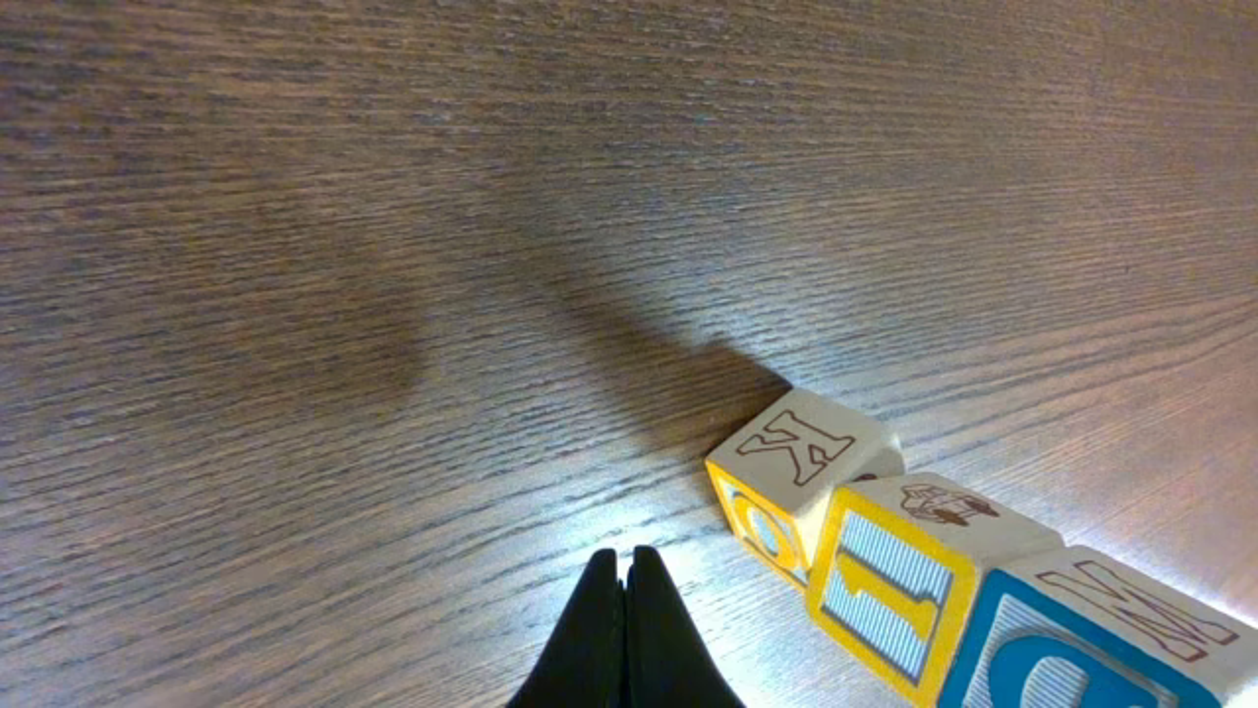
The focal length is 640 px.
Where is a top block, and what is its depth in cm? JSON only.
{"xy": [810, 445], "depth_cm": 13.8}
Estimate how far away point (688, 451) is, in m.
0.145
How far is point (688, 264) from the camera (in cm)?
13.1
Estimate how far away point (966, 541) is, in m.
0.104
